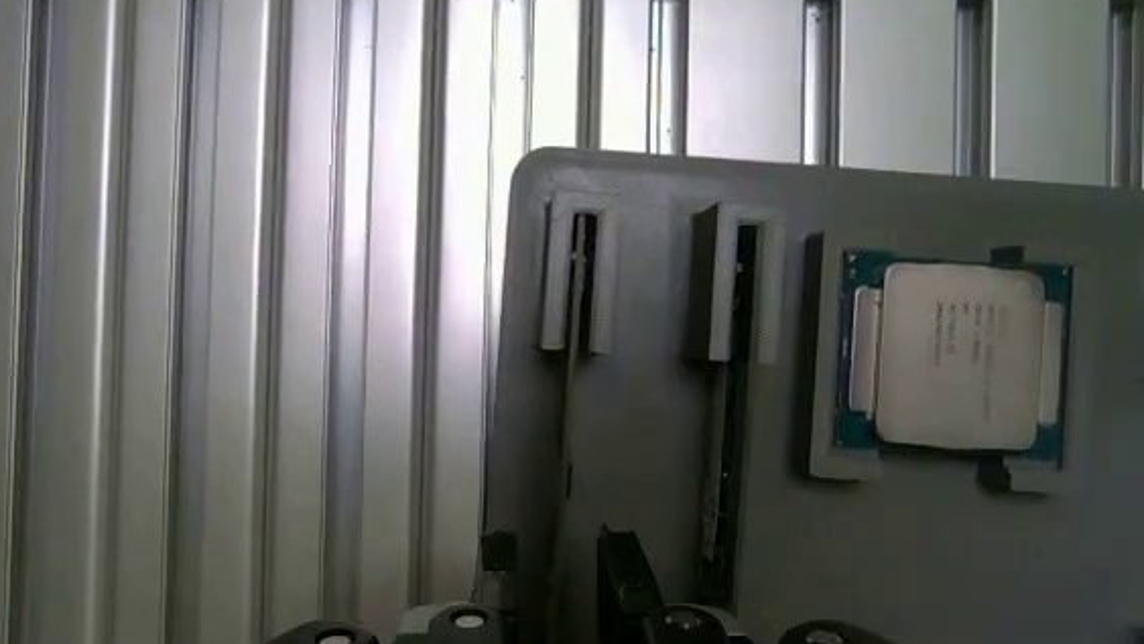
* **grip width for the processor chip at (962, 346):** 38 millimetres
* **distance camera to the processor chip at (962, 346):** 181 millimetres
